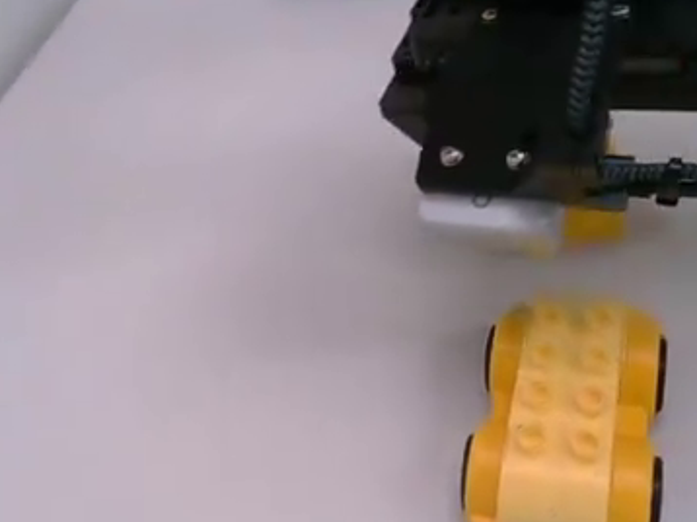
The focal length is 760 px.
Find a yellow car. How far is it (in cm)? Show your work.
Pixel: (561, 466)
Opposite edges: (480, 429), (649, 435)
Size in pixels = √((649 − 480)² + (435 − 429)²) = 169 px
True size ≈ 5.4 cm
Distance from the camera = focal length × true size / size in pixels = 760 × 5.4 / 169 = 24.3 cm
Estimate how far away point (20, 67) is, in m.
0.614
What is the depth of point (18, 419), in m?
0.344
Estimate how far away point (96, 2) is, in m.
0.626
